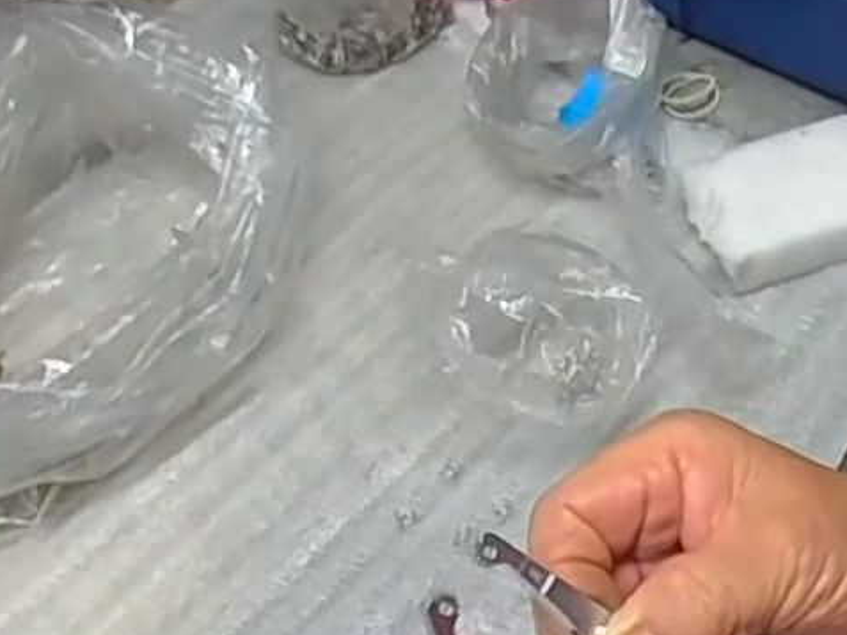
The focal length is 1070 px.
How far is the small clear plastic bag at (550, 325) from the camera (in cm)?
39.9
